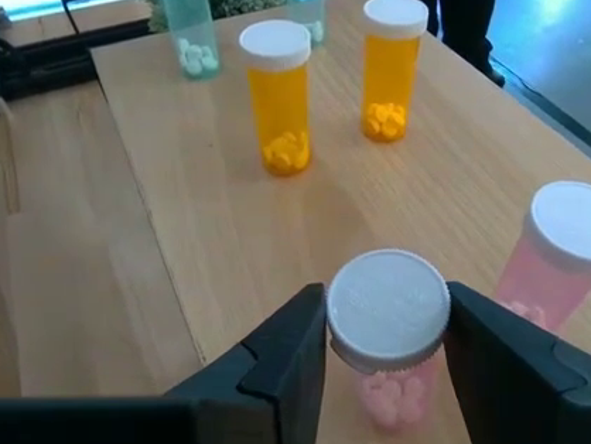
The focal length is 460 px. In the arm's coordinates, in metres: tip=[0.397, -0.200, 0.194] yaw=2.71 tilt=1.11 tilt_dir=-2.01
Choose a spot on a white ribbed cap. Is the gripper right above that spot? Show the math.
White ribbed cap: pixel (396, 12)
Spot straight below the gripper: (391, 300)
Gap right in the image ~ 0.008 m
Gap up in the image ~ 0.125 m
Image right, in the arm's axes = (cos(yaw), sin(yaw)) = (cos(2.71), sin(2.71)) = (-0.908, 0.418)
Image up, in the arm's axes = (-sin(yaw), cos(yaw)) = (-0.418, -0.908)
Move = gap right * image right + gap up * image up = 0.008 * (-0.908, 0.418) + 0.125 * (-0.418, -0.908) = (-0.060, -0.110) m
New position = tip + move = (0.397, -0.200) + (-0.060, -0.110) = (0.337, -0.310) m
Length of the move = sqrt((-0.060)**2 + (-0.110)**2) = 0.125 m
Lined up (within 0.02 m)? 0.125 >= 0.02, so no
